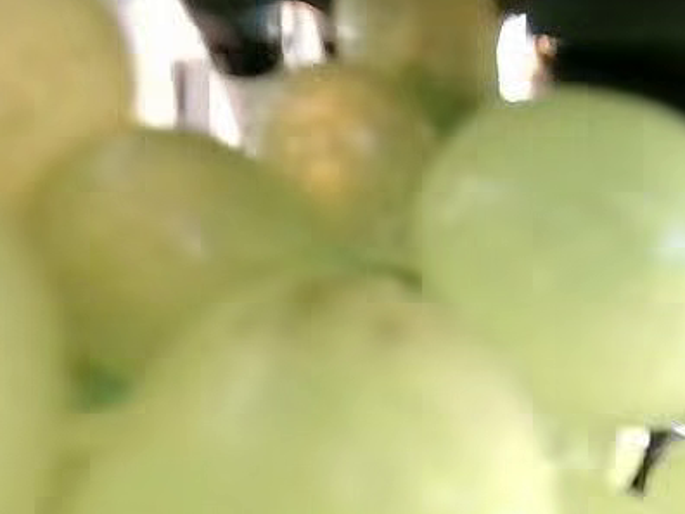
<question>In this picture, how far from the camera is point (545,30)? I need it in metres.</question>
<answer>0.061 m.</answer>
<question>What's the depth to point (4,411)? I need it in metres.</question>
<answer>0.045 m.</answer>
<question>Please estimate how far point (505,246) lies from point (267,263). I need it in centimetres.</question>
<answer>2.6 cm.</answer>
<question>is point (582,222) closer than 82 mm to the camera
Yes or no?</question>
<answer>Yes.</answer>
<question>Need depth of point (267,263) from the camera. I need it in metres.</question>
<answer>0.056 m.</answer>
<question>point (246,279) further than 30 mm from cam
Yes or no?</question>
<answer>Yes.</answer>
